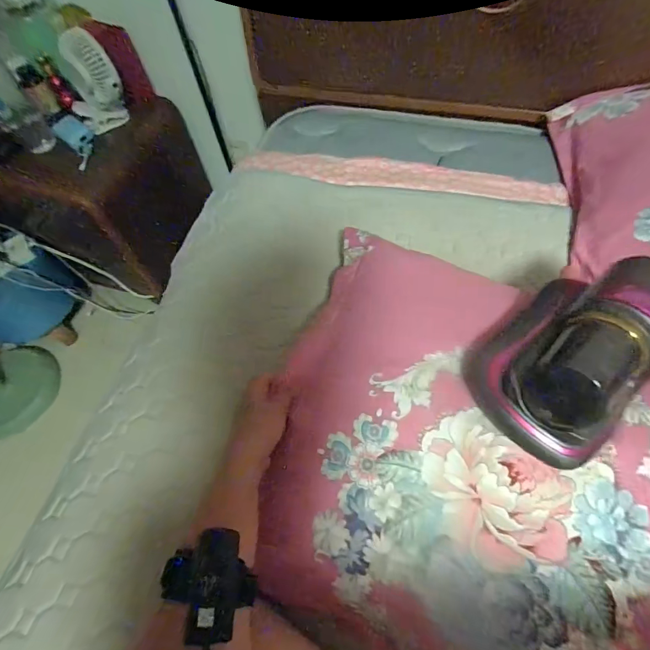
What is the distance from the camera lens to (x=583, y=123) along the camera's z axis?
0.649 metres

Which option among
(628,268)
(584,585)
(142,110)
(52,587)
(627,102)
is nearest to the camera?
(584,585)

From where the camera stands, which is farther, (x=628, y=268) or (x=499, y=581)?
(x=628, y=268)

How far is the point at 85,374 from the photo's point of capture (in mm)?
1328

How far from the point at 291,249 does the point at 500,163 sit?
41.3 centimetres

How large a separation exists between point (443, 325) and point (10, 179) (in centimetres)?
112.9

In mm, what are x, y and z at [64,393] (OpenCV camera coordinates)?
(-841, 220, 1248)

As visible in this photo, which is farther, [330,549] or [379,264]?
[379,264]

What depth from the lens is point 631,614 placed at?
0.318 m

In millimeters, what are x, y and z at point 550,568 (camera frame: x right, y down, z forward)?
(197, 212, 337)

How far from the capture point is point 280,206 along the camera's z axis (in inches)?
27.25

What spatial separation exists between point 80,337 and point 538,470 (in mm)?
1372

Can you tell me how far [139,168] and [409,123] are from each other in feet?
2.292

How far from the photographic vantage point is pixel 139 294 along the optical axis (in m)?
1.120

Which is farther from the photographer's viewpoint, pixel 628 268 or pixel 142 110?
pixel 142 110

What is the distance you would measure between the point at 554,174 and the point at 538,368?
49.9 cm

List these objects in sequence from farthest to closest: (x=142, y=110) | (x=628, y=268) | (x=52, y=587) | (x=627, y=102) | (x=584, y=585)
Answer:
(x=142, y=110) → (x=627, y=102) → (x=52, y=587) → (x=628, y=268) → (x=584, y=585)

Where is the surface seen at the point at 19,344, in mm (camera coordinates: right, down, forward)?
(-900, 58, 1138)

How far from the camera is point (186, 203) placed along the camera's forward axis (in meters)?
1.196

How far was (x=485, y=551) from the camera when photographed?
348 millimetres

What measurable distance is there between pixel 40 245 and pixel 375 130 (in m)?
0.907

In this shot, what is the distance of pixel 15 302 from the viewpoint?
1070 mm

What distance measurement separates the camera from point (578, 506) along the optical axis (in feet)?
1.122
